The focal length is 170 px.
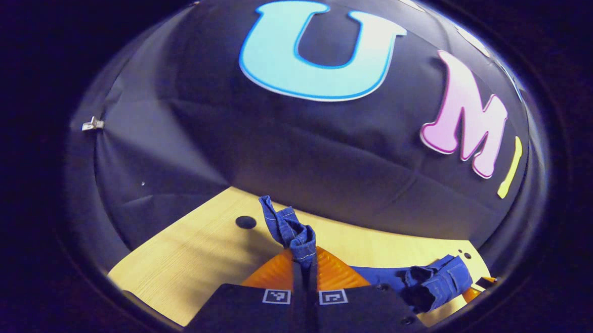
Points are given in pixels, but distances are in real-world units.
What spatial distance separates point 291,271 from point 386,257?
392mm

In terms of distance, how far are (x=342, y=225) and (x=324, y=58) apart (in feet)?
1.58

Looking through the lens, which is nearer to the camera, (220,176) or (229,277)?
(229,277)

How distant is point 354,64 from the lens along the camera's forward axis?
224 millimetres

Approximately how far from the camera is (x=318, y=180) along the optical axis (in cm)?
38.1

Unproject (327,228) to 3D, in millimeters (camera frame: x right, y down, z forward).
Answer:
(87, 198, 421)

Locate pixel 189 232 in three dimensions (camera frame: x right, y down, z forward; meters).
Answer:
(-0.259, 0.173, 0.296)

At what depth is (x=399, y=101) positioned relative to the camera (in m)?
0.23

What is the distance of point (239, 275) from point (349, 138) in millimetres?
381

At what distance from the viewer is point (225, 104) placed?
324mm

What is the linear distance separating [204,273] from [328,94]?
1.487 feet

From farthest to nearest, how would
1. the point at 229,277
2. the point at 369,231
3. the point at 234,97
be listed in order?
the point at 369,231
the point at 234,97
the point at 229,277

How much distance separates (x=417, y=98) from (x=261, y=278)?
369 millimetres

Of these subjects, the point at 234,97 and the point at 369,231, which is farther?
the point at 369,231

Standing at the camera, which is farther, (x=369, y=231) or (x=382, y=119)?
(x=369, y=231)

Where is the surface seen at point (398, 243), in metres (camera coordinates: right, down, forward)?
(0.314, 0.271, 0.375)

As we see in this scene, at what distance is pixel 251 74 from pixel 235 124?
0.457 feet

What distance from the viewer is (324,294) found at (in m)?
0.06

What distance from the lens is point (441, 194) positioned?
29.4 centimetres

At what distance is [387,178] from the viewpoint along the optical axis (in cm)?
32.3

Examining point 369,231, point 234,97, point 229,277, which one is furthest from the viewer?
point 369,231

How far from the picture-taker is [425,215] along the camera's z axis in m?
0.34

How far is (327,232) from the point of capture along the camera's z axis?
0.40 metres
